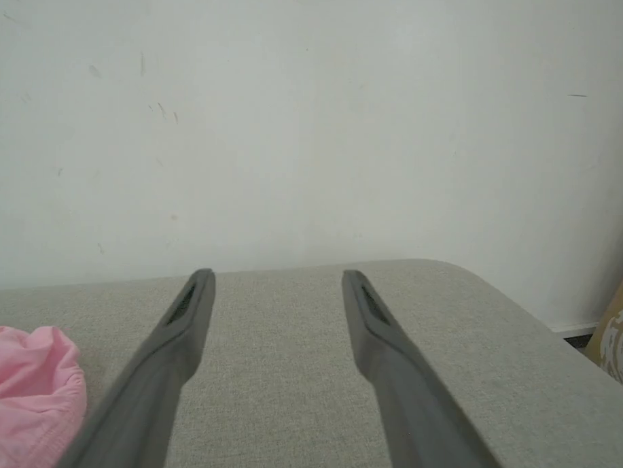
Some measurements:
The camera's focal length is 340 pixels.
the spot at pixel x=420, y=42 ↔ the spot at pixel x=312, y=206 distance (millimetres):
275
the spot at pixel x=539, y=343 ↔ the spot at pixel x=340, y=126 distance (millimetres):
356
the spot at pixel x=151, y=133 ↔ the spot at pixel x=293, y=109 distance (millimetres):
199
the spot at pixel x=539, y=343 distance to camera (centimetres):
34
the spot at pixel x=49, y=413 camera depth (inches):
7
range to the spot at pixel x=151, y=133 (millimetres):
446
